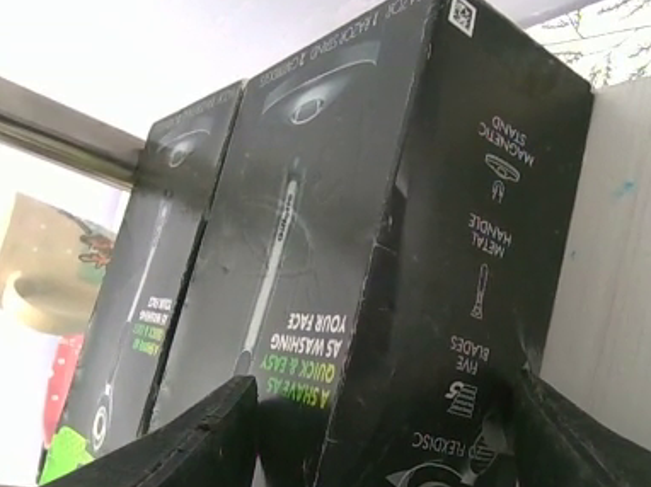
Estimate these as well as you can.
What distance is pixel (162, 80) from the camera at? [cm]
54.1 cm

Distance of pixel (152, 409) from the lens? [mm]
206 mm

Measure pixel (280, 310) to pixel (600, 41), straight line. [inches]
7.0 in

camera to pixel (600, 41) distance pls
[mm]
254 mm

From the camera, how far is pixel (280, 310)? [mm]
155 mm

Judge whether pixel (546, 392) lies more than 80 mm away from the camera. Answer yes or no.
yes

